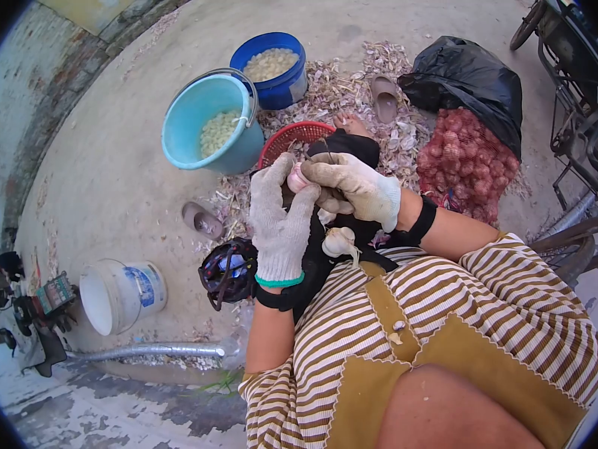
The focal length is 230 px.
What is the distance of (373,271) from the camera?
1.061ft

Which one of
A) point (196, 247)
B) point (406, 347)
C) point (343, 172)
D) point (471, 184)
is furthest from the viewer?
point (196, 247)

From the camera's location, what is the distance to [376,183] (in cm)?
26.1

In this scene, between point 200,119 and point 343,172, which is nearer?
point 343,172

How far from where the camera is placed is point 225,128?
0.801 meters

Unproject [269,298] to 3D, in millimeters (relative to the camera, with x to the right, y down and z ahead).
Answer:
(-39, 96, 289)

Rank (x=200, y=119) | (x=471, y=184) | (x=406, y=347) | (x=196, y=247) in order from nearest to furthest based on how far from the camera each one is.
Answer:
(x=406, y=347), (x=471, y=184), (x=200, y=119), (x=196, y=247)

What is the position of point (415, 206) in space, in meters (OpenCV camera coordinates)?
(0.146, -0.023, 0.265)

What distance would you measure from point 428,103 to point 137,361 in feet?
6.465

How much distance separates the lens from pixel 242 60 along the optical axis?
2.176 feet

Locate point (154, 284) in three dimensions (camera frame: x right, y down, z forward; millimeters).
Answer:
(-652, 269, 863)

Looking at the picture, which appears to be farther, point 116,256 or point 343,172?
point 116,256

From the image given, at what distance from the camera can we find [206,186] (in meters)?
0.910

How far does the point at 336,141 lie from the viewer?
463mm

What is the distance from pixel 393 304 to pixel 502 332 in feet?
0.389

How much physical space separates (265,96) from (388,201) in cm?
65.8

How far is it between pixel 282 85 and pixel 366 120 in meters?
0.348

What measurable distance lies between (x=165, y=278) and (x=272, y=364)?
0.882m

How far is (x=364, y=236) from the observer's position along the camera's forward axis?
390 millimetres

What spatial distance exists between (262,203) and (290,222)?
3.7cm

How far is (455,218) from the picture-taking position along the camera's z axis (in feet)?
0.826

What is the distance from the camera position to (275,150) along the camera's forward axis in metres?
0.808
